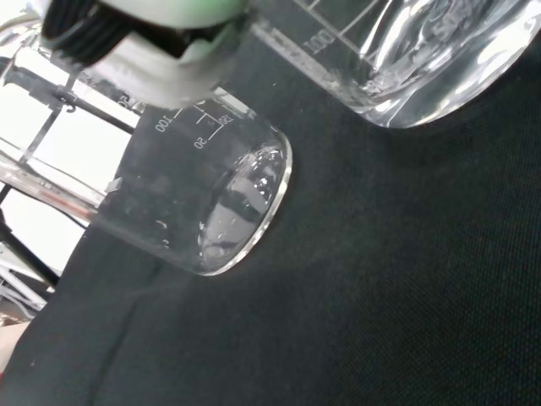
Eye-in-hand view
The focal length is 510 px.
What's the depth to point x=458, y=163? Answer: 11 cm
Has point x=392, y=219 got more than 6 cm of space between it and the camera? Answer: Yes
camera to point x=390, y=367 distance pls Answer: 10 cm
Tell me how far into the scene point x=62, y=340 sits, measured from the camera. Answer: 31 cm
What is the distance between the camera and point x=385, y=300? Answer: 11 cm
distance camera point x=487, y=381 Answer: 8 cm
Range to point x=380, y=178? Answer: 14 cm
